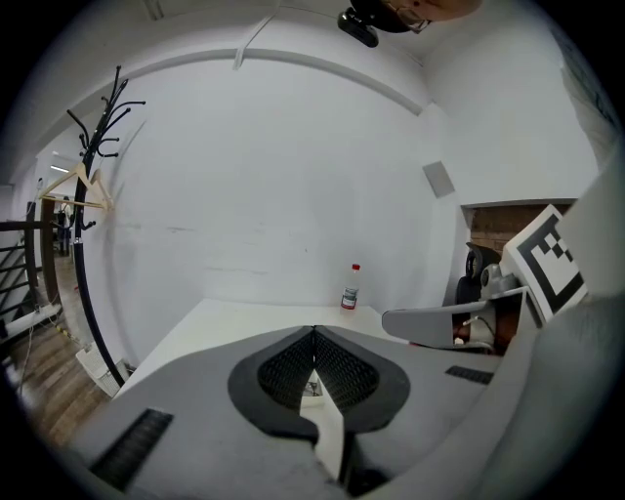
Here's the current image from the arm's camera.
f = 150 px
depth of the point at (235, 317)
=> 47.4 cm or so.
Depth to the point at (285, 323), please.
=> It's 50.4 cm away.
Give me the depth of the point at (281, 361).
=> Looks like 6.6 cm.
From the camera's point of view, how much farther is the point at (419, 180) than the point at (357, 361)?
=> 70.6 cm more distance.
How far into the scene is the point at (273, 219), counting from the camera?
=> Estimated at 59.9 cm.
How far away does the point at (314, 228) sit from the point where this was shot?
=> The camera is 64.2 cm from the point at (314, 228).
